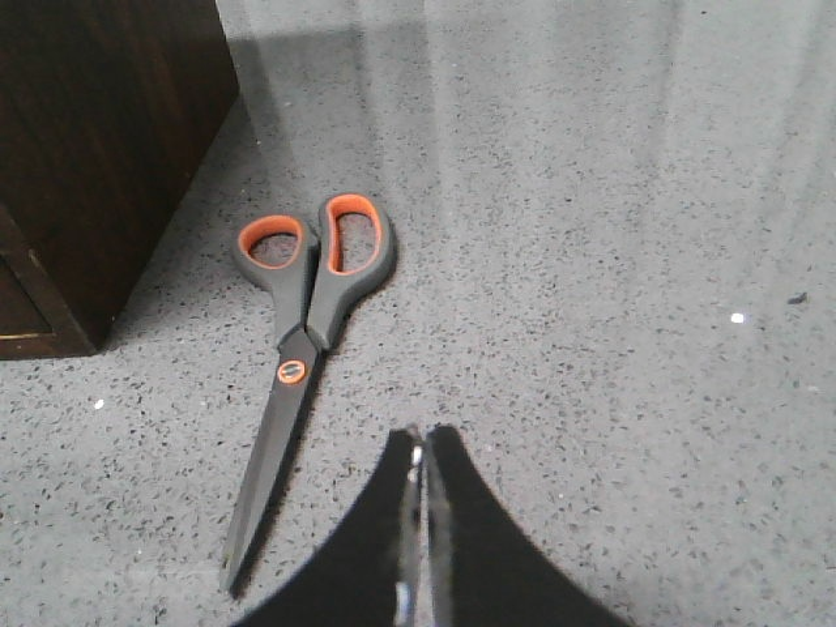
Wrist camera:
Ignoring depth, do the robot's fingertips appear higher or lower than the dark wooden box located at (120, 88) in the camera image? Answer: lower
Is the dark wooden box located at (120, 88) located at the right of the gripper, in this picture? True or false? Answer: false
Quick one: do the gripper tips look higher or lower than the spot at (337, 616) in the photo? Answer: higher
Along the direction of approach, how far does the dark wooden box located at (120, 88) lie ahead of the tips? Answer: around 21.4 centimetres
